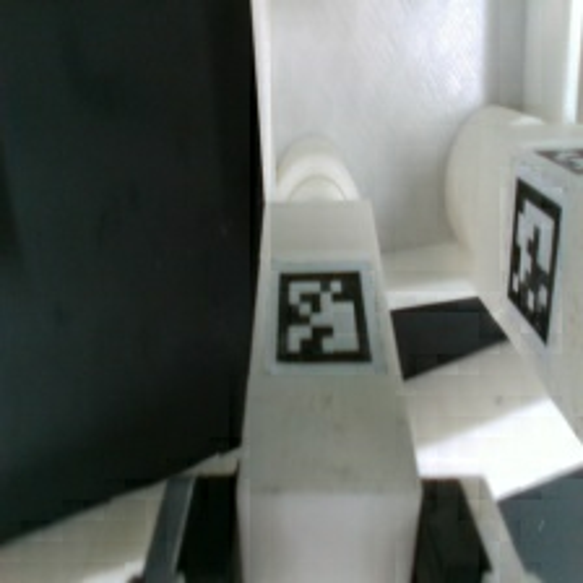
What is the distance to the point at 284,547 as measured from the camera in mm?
68

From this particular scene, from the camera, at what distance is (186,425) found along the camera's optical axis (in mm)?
181

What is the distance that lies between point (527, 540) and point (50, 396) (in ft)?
0.724

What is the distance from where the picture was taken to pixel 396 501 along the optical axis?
0.216ft

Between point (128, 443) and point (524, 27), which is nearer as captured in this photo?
point (524, 27)

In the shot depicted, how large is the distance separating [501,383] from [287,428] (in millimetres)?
123

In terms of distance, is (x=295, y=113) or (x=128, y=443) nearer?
(x=295, y=113)

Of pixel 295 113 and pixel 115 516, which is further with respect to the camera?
pixel 115 516

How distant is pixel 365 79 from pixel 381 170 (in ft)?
0.066

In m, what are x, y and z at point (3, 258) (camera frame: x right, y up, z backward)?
(-0.117, 0.006, -0.165)

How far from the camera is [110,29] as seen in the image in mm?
151

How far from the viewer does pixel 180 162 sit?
0.160 meters

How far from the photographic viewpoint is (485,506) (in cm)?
7.3

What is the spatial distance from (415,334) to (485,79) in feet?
0.206

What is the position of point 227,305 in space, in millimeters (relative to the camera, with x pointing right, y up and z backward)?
(-28, -4, -171)

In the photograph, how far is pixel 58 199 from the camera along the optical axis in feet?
0.530

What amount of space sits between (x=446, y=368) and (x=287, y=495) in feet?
0.426

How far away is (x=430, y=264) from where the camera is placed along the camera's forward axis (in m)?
0.146

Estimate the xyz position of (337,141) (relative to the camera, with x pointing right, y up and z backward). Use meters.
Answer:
(0.015, 0.031, -0.154)

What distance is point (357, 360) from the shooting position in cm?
7.7

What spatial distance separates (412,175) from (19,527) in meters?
0.194
